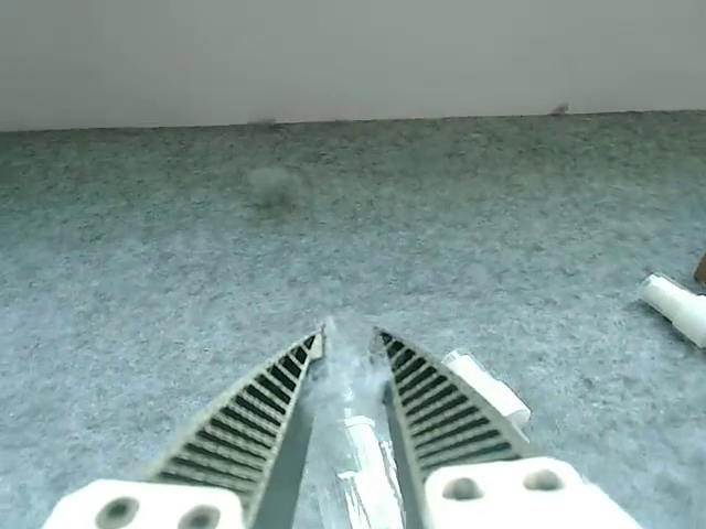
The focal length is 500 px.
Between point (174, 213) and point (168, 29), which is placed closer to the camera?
point (174, 213)

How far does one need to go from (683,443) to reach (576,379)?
0.161 ft

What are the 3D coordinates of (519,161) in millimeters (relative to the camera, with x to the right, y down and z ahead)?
(132, -80, 396)

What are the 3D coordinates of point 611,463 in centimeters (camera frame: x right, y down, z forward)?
(10.9, 8.5, 21.0)

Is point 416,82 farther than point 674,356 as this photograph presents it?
Yes

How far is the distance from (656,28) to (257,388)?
46.3 centimetres

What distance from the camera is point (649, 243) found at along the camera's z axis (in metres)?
0.320

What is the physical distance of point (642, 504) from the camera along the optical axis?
0.197 m

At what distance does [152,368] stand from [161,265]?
3.10 inches

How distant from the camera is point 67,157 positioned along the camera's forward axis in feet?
1.304

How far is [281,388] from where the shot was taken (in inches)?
4.31

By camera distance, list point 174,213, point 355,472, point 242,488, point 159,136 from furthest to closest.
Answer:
point 159,136 > point 174,213 > point 355,472 > point 242,488

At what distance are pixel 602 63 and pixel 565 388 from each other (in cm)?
32.1

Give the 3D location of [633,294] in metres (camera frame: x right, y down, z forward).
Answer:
(0.160, 0.018, 0.285)

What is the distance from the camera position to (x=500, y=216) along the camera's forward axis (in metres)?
0.341

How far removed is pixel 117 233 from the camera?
327mm

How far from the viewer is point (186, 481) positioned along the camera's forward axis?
0.270 feet

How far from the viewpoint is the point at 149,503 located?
7.2cm

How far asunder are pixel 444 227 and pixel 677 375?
15.3cm

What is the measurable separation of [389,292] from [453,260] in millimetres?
49

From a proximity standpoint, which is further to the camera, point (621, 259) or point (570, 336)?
point (621, 259)

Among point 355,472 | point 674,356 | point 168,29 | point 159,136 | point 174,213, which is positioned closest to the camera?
point 355,472

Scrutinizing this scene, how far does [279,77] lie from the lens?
42.1cm
